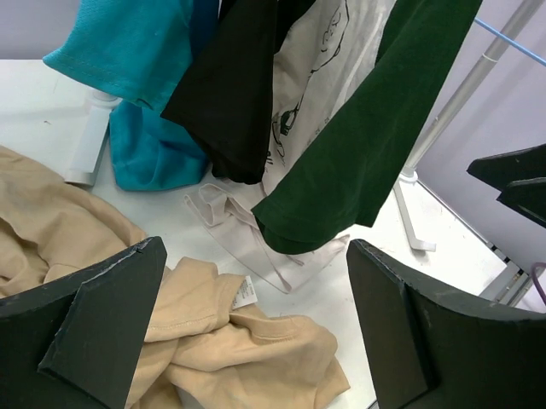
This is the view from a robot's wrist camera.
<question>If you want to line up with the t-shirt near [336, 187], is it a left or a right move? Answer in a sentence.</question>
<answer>With the gripper as reference, the t-shirt near [336, 187] sits to the right.</answer>
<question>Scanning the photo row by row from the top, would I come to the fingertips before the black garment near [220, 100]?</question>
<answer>No.</answer>
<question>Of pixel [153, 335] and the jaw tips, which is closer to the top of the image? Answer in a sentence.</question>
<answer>The jaw tips are closer to the top edge than pixel [153, 335].</answer>
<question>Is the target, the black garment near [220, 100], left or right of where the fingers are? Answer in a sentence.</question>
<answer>With the gripper as reference, the black garment near [220, 100] sits to the left.</answer>
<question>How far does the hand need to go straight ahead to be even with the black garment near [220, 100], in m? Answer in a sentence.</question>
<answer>To be level with the black garment near [220, 100], the gripper must still advance 0.170 m.</answer>
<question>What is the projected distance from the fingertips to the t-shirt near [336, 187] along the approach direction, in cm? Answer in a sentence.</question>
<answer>Moving straight along its axis, the tool tip reaches the level of the t-shirt near [336, 187] after 12.3 cm.</answer>
